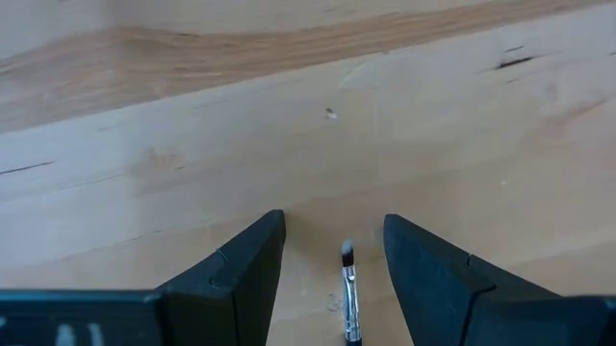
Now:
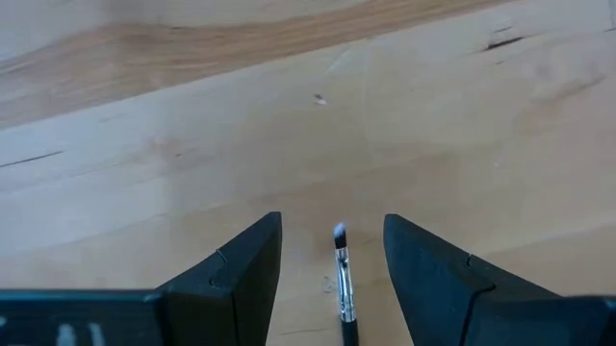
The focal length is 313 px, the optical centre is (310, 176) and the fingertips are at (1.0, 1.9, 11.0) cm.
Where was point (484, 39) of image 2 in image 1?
[496, 58]
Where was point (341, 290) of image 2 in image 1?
[346, 308]
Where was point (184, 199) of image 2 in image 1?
[182, 214]
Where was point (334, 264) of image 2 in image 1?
[340, 282]
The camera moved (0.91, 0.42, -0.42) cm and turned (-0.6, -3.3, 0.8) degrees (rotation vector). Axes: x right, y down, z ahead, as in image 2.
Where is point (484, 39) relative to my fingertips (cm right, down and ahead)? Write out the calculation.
Match in image 1: (496, 58)
Lens distortion: small
Without the rotation = (496, 58) rotated by (0.6, 3.3, -0.8) degrees = (520, 47)
Shift in x = 520 - 484 = 36 px
Pixels from centre = 520 - 310 = 210 px
Depth = (focal length * move right - pixels from centre * move ahead) / shift = (313 * 0.91 - 210 * (-0.42)) / 36 = (284.83 - (-88.2)) / 36 = 373.03 / 36 = 10.4 cm
Right of the camera = (x - centre x) * depth / focal length = (484 - 310) * 10.4 / 313 = 5.8 cm
Down from the camera = (y - centre y) * depth / focal length = (39 - 176) * 10.4 / 313 = -4.6 cm
Offset = (right, down, depth) - fingertips = (5.8, -4.6, 10.4) - (1.0, 1.9, 11.0) = (4.8, -6.5, -0.6) cm
Between the fingers? no
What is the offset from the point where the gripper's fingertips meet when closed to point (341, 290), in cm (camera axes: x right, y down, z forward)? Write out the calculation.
Match in image 1: (346, 308)
Lens distortion: small
Without the rotation = (346, 308) rotated by (0.6, 3.3, -0.8) degrees = (366, 305)
Shift in x = 366 - 341 = 25 px
Pixels from centre = 366 - 310 = 56 px
Depth = (focal length * move right - pixels from centre * move ahead) / shift = (313 * 0.91 - 56 * (-0.42)) / 25 = (284.83 - (-23.52)) / 25 = 308.35 / 25 = 12.3 cm
Right of the camera = (x - centre x) * depth / focal length = (341 - 310) * 12.3 / 313 = 1.2 cm
Down from the camera = (y - centre y) * depth / focal length = (290 - 176) * 12.3 / 313 = 4.5 cm
Offset = (right, down, depth) - fingertips = (1.2, 4.5, 12.3) - (1.0, 1.9, 11.0) = (0.2, 2.6, 1.3) cm
Between the fingers? no
